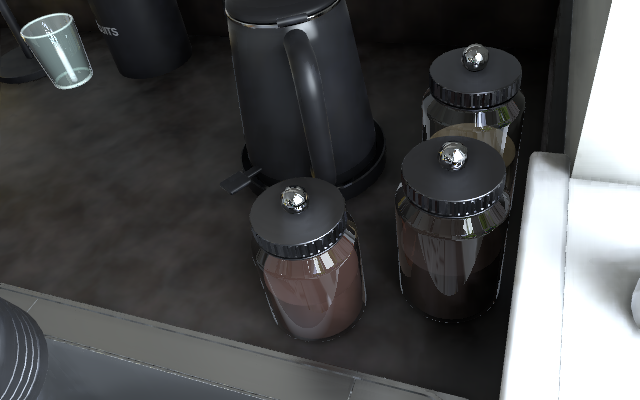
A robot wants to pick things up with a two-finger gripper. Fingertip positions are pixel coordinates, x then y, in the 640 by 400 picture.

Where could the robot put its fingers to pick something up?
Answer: [[422, 77], [527, 77]]

